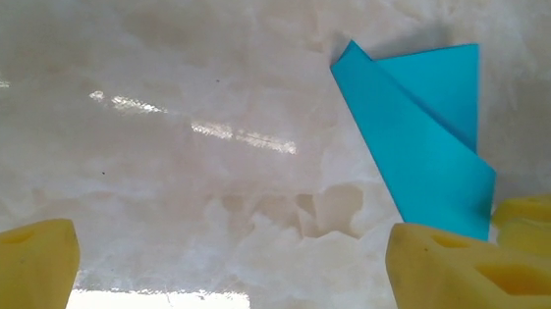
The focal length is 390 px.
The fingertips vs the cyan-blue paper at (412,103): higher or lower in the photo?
lower
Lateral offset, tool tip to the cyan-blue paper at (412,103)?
right 3.6 in
